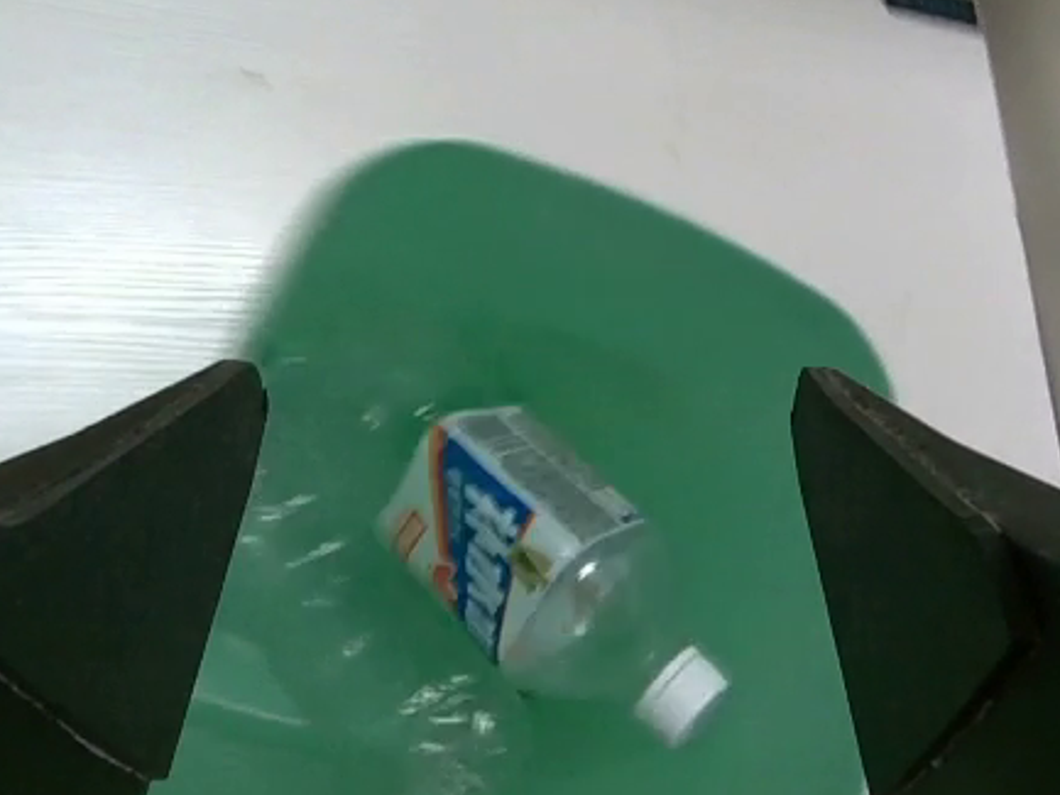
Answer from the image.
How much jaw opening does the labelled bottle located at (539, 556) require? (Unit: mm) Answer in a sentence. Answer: I'd put it at 68 mm.
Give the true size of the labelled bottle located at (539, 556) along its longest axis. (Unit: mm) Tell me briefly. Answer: About 138 mm, I think.
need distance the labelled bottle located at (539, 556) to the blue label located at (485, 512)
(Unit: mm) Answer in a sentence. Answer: It's about 30 mm.
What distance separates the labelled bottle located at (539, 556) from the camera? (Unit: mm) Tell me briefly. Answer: Depth: 312 mm.
